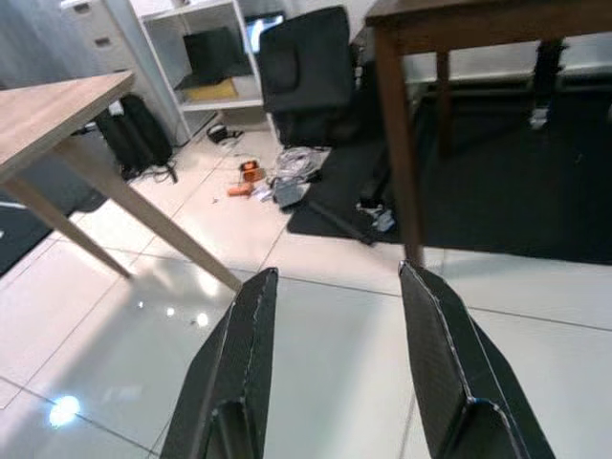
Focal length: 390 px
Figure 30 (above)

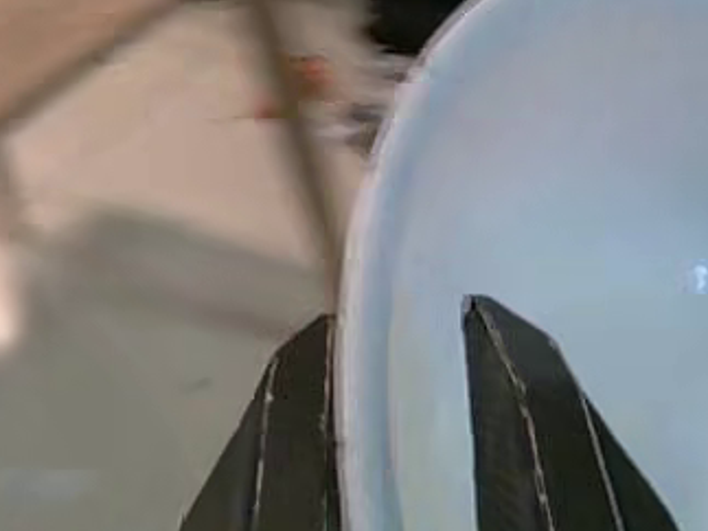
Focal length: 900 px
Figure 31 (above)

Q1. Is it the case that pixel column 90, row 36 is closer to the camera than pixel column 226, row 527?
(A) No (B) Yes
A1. A

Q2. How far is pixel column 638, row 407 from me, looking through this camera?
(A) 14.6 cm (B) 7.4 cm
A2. A

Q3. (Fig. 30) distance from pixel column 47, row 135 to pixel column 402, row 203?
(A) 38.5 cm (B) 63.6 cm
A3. B

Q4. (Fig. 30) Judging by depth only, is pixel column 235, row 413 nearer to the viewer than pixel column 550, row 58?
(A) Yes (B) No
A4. A

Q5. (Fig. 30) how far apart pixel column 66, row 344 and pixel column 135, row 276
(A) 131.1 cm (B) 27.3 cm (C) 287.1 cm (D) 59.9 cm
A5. B

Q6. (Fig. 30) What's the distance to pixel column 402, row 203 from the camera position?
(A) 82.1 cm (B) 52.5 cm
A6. A

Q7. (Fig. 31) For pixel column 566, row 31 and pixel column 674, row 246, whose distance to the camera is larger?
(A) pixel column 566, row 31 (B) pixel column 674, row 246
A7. B

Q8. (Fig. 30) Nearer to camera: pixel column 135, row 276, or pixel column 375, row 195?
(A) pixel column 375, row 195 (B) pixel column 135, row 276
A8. A

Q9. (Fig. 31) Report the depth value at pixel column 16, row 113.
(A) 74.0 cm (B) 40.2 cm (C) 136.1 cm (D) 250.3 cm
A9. B

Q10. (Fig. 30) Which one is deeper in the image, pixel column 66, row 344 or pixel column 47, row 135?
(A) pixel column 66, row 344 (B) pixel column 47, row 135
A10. A

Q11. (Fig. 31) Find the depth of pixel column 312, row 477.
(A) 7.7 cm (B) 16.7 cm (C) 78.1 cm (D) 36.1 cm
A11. A

